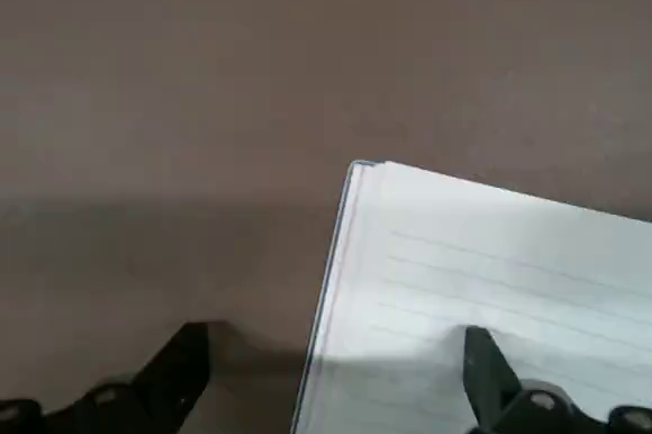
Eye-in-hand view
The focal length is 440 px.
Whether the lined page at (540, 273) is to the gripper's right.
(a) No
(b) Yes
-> (b) Yes
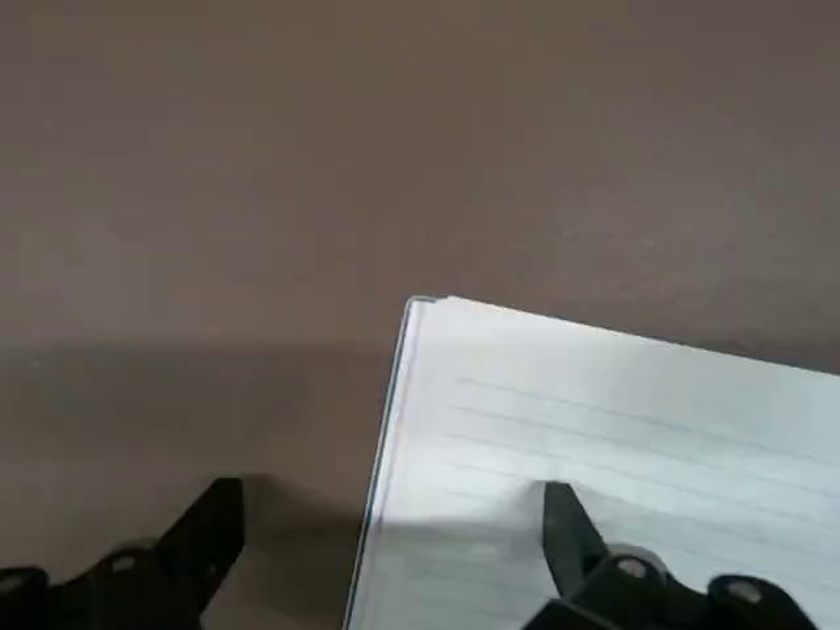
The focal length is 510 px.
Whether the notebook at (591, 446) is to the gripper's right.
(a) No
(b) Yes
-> (b) Yes
